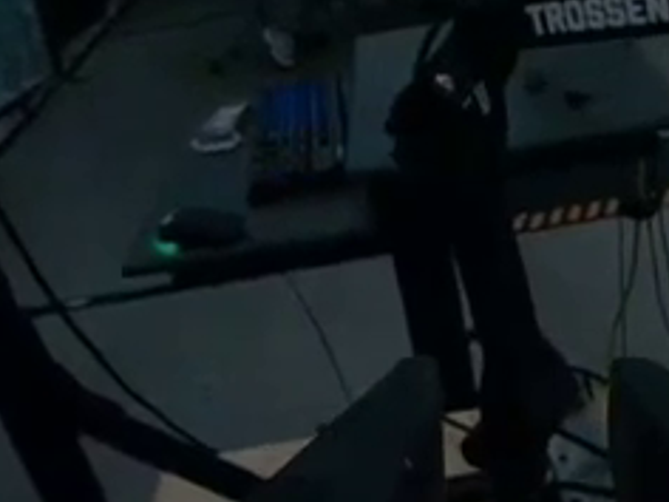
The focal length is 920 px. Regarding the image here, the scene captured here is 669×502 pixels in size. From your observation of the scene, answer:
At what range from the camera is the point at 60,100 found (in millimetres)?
5097

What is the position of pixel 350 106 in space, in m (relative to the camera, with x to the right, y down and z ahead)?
(0.027, -0.221, 1.414)

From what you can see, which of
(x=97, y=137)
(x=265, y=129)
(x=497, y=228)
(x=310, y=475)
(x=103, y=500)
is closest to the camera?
(x=310, y=475)

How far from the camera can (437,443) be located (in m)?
0.086

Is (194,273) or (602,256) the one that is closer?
(194,273)

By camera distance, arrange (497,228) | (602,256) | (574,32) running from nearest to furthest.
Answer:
1. (574,32)
2. (497,228)
3. (602,256)

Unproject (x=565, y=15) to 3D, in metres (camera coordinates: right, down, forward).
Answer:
(0.140, -0.142, 0.542)

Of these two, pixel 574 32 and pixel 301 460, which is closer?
pixel 301 460

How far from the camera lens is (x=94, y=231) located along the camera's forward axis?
3.555 meters

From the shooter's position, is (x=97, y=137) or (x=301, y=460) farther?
(x=97, y=137)

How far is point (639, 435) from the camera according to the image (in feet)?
0.294

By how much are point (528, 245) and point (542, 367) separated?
7.439 feet

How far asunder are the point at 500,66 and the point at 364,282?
236.1cm

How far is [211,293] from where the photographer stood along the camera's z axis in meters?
3.100

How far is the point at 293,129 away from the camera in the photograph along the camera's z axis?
4.951ft

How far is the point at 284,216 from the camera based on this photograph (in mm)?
1320

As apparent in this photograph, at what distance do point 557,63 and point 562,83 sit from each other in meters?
0.085

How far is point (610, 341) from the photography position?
2.405 m

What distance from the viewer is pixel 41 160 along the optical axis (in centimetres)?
438.7

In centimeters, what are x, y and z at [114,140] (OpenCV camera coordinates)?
(-99.6, -51.1, 439.3)

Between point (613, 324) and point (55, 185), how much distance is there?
2547 millimetres

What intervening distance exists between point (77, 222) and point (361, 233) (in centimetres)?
262.1

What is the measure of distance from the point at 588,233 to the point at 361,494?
296.6 centimetres
